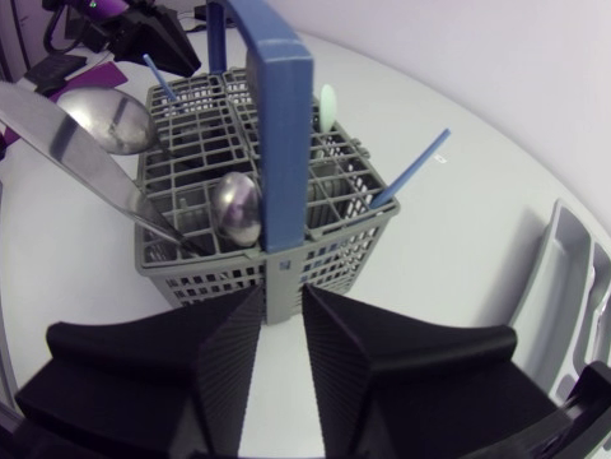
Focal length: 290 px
Please report the distance between the lens and pixel column 460, row 130. No need to be exact.
Answer: 47 cm
How far do you reckon pixel column 176, row 94 is from pixel column 414, row 97? No need to be exact.
Answer: 49 cm
Pixel column 358, row 46 closer than 150 cm to the lens? (yes/no)
Answer: yes
How far back from the lens is pixel column 176, row 94? No need to be exact.
Answer: 23 cm
What is the Euclidean distance between pixel column 101, row 23 and pixel column 358, row 46? No need to be exact.
Answer: 70 cm
what depth is pixel column 224, row 319 at
No need to be exact.
Answer: 6 cm
From the camera's point of view, is pixel column 101, row 23 or pixel column 414, row 97 farther away?
Answer: pixel column 414, row 97
At what distance from the camera does pixel column 395, row 357 appear? No need to be exact.
Answer: 4 cm
